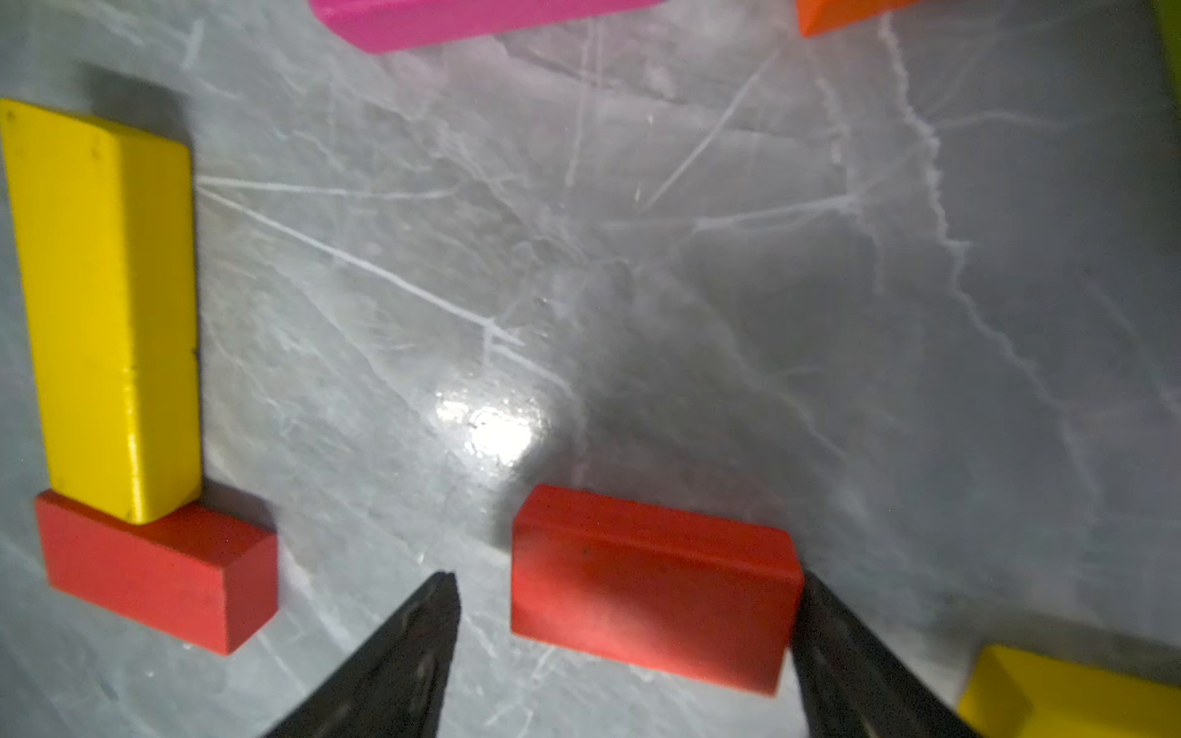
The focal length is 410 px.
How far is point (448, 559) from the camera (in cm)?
11.3
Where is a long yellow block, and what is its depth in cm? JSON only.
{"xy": [1031, 695], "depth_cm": 8.0}
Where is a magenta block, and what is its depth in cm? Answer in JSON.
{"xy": [379, 26], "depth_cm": 7.4}
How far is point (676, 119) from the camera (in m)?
0.08
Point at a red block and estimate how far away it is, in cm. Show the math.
Position in the image: (646, 585)
Endpoints: (512, 556), (794, 616)
Size in the image = √((794 - 512)² + (616 - 556)²) = 288 px
Actual size ≈ 5.9 cm
Depth = focal length × actual size / size in the image = 410 × 5.9 / 288 = 8.4 cm
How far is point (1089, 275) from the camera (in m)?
0.07
